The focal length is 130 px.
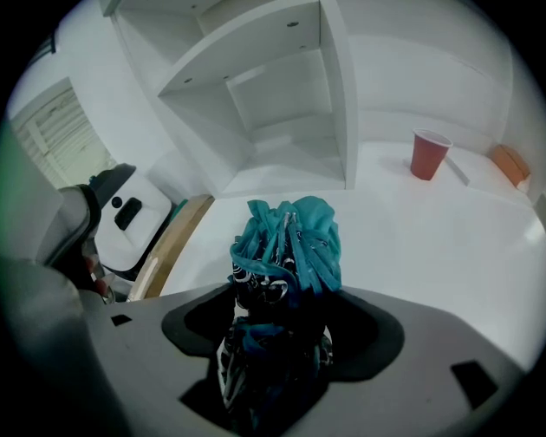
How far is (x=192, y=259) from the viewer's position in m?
0.211

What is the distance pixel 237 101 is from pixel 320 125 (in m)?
0.260

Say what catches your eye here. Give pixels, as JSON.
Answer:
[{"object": "umbrella", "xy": [290, 249]}]

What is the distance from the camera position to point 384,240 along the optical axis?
13.4cm

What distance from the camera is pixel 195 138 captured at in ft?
0.729

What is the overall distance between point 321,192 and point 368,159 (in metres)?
0.160

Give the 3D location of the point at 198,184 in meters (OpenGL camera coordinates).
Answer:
(-0.423, 0.194, -0.669)

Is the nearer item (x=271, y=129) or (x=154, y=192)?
(x=271, y=129)

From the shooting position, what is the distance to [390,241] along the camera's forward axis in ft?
0.428

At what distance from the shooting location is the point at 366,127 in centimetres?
26.9

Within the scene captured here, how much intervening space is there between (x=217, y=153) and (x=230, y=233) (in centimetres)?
20.3

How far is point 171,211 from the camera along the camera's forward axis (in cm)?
69.8

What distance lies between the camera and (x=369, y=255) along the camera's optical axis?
5.15 inches

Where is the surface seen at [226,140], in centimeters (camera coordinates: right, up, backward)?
(-12.3, 20.6, -30.8)

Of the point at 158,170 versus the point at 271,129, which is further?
the point at 158,170

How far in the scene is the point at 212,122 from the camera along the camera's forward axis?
258mm

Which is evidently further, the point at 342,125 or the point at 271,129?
the point at 271,129

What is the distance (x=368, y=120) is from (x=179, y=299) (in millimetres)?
480
